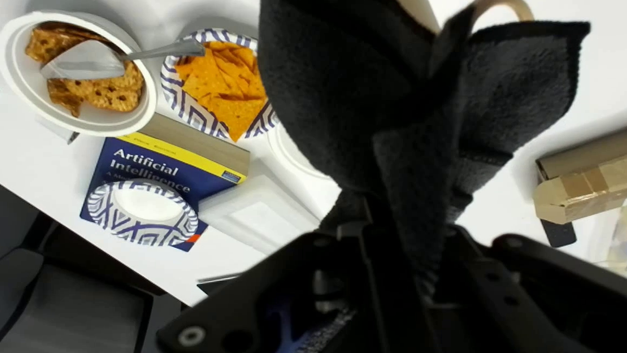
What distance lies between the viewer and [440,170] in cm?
10.1

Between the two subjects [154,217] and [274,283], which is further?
[154,217]

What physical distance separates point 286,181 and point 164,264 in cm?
38.1

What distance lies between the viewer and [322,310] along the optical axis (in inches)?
4.83

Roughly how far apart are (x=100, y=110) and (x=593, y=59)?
596 millimetres

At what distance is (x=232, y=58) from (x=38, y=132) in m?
0.322

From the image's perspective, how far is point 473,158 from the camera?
0.442 ft

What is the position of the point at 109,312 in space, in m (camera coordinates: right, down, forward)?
(-0.747, 0.499, 1.470)

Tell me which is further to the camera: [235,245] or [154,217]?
[235,245]

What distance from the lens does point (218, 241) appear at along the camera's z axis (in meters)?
0.765

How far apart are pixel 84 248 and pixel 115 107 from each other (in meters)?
1.162

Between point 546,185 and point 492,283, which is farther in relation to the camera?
point 546,185

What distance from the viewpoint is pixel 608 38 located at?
45.2cm

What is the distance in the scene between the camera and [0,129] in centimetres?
55.8

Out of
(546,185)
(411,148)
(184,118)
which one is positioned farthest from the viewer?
(546,185)

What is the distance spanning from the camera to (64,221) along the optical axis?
719 millimetres

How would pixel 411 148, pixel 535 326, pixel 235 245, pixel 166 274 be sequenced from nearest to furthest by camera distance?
pixel 535 326
pixel 411 148
pixel 235 245
pixel 166 274

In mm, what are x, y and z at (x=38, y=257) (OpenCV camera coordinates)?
(-783, 230, 1140)

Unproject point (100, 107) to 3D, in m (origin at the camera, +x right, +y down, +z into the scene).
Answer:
(-0.254, -0.082, 0.475)

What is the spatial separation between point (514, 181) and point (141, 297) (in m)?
1.445

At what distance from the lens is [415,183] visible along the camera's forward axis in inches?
4.06

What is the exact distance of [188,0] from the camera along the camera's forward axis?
0.421 m

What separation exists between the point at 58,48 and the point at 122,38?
0.304ft
